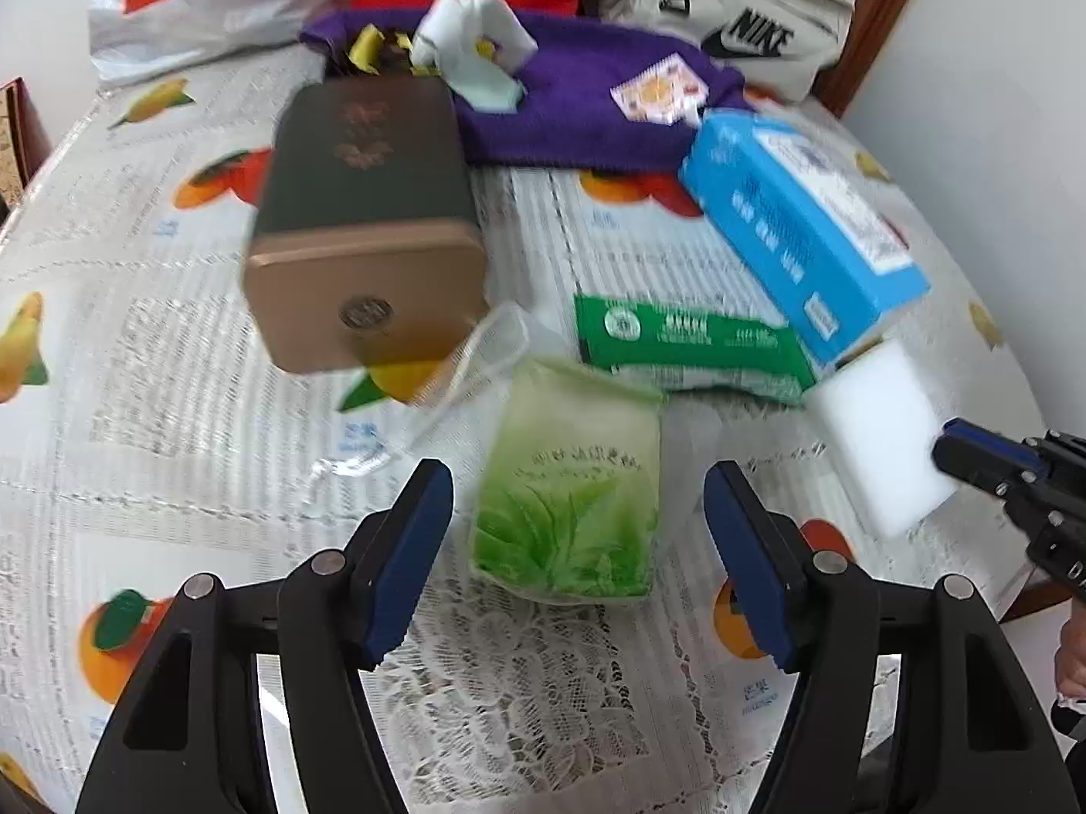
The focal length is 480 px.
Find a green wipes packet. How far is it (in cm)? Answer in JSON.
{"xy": [567, 519], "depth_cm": 13.1}
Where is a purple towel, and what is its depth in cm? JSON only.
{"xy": [571, 121], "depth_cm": 24.3}
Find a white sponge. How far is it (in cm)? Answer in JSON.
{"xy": [880, 422], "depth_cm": 18.0}
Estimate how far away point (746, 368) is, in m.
0.212
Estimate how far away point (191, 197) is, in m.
0.189
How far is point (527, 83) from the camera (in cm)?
32.6
